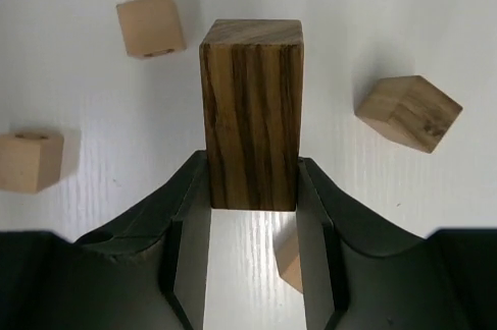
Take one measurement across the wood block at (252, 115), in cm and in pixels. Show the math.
Physical span ≈ 2.9 cm
Edge pixels: (204, 115), (300, 115)
Span in the image = 300 - 204 = 96 px
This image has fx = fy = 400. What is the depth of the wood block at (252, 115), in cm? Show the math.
Depth = focal length × physical span / span in the image = 400 × 2.9 / 96 = 12.1 cm
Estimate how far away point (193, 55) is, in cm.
25.3
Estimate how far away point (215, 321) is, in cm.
26.2
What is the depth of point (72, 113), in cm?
25.1
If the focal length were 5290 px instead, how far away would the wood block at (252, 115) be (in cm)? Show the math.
Depth = focal length × physical span / span in the image = 5290 × 2.9 / 96 = 159.8 cm
